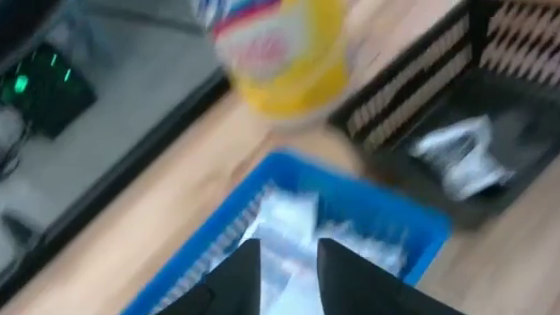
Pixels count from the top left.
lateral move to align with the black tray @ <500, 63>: right: 17.1 centimeters
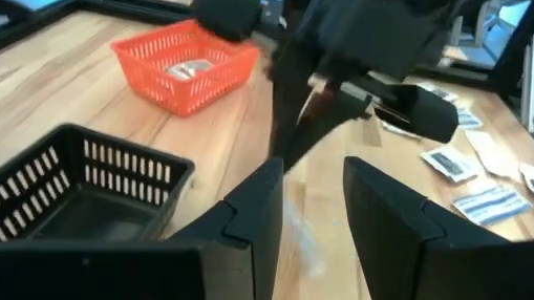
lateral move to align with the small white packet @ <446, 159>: right: 18.2 centimeters
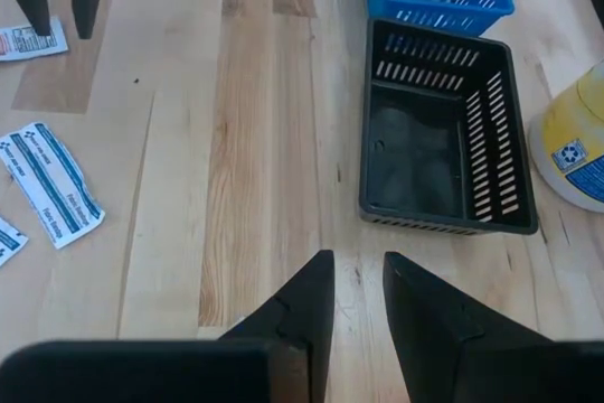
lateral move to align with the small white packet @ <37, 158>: left: 19.9 centimeters
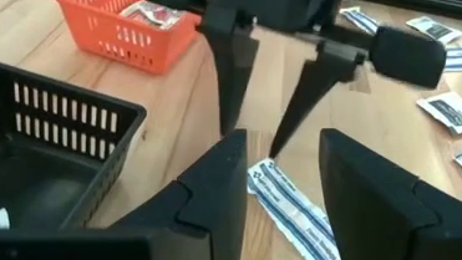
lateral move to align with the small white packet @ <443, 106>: right: 18.3 centimeters
